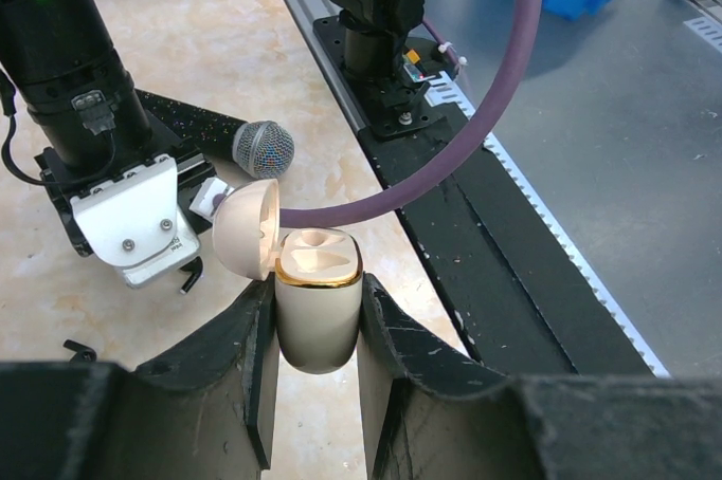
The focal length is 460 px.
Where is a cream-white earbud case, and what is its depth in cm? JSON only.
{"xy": [313, 262], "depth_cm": 11.0}
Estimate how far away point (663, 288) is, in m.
0.372
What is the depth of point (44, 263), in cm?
36.7
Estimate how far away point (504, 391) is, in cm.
3.3
